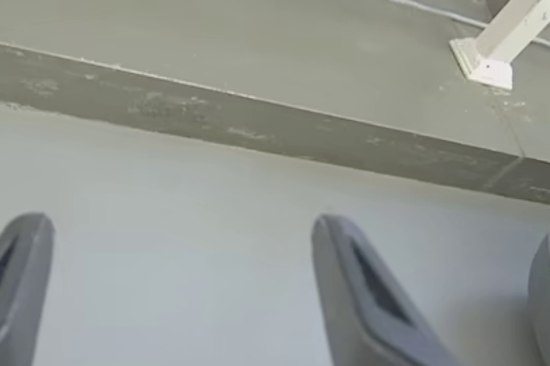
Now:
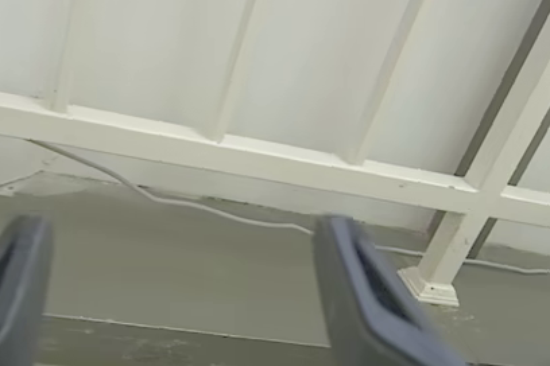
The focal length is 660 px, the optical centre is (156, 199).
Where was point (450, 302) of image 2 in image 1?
[503, 84]
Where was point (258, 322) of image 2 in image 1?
[289, 84]
